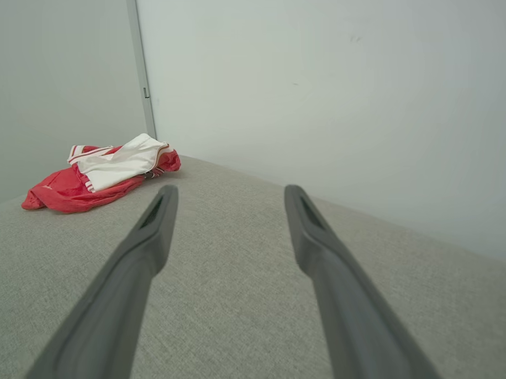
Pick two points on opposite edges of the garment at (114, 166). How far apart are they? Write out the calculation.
True size ~ 23.8 cm
Edges: (26, 197), (169, 147)
Size in pixels = sqrt((169 - 26)**2 + (197 - 147)**2) = 151 px
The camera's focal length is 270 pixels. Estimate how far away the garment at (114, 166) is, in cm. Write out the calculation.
Depth = focal length * true size / size in pixels = 270 * 23.8 / 151 = 42.6 cm
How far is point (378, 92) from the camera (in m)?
0.481
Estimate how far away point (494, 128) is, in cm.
39.2
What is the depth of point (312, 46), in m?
0.530
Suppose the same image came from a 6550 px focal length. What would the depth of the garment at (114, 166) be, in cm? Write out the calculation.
Depth = focal length * true size / size in pixels = 6550 * 23.8 / 151 = 1032.4 cm
